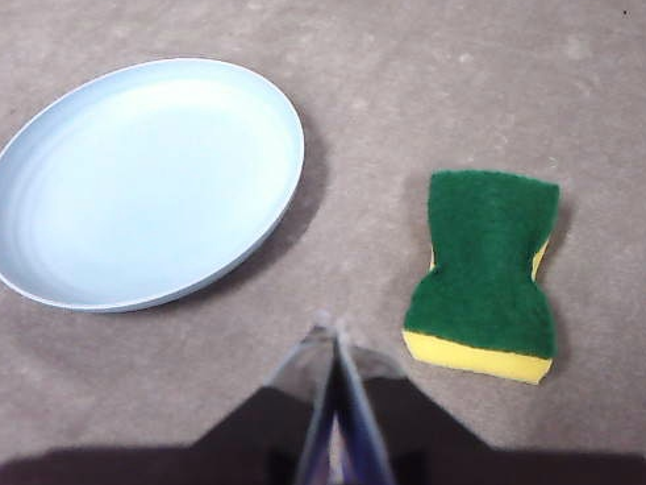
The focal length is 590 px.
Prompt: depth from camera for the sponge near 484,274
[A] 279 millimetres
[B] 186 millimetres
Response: [A] 279 millimetres

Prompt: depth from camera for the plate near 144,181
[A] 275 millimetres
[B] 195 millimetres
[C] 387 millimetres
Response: [C] 387 millimetres

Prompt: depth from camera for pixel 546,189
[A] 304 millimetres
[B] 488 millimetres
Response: [A] 304 millimetres

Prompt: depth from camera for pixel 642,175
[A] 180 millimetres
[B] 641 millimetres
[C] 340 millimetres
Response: [C] 340 millimetres

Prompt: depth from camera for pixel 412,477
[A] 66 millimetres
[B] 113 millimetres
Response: [A] 66 millimetres

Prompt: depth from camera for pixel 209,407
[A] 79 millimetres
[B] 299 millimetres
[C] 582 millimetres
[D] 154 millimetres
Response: [B] 299 millimetres

